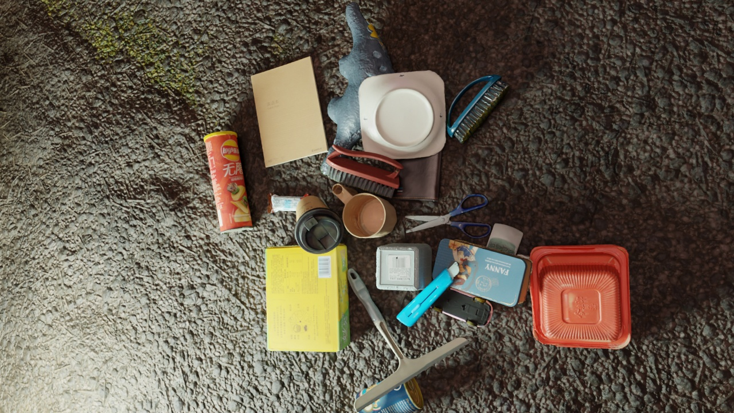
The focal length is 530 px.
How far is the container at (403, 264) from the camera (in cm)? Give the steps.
Edge pixels: (375, 268), (432, 268)
Real span across the view ≈ 10.6 cm
Span in pixels = 432 − 375 = 57 px
Depth = focal length × real span / span in pixels = 530 × 10.6 / 57 = 98.6 cm
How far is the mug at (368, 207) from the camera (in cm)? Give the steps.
Edge pixels: (333, 192), (396, 212)
Real span across the view ≈ 12.9 cm
Span in pixels = √((396 − 333)² + (212 − 192)²) = 66 px
Depth = focal length × real span / span in pixels = 530 × 12.9 / 66 = 103.6 cm
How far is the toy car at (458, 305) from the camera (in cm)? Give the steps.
Edge pixels: (438, 298), (490, 320)
Real span across the view ≈ 10.6 cm
Span in pixels = √((490 − 438)² + (320 − 298)²) = 56 px
Depth = focal length × real span / span in pixels = 530 × 10.6 / 56 = 100.3 cm
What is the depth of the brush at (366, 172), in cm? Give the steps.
Edge pixels: (325, 159), (400, 181)
Real span across the view ≈ 14.9 cm
Span in pixels = √((400 − 325)² + (181 − 159)²) = 78 px
Depth = focal length × real span / span in pixels = 530 × 14.9 / 78 = 101.2 cm
